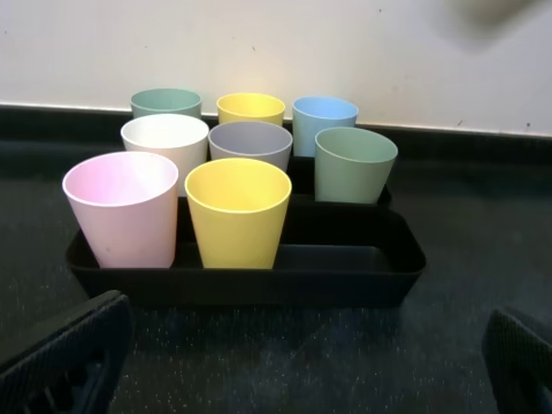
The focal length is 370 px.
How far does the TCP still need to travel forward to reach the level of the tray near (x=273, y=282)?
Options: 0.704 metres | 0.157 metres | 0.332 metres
0.157 metres
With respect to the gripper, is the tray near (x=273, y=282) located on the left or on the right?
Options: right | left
left
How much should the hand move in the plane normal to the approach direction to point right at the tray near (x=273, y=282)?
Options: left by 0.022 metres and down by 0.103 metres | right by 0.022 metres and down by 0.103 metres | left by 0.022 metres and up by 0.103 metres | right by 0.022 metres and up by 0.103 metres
left by 0.022 metres and down by 0.103 metres
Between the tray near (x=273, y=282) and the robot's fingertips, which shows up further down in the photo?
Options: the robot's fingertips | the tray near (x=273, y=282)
the robot's fingertips
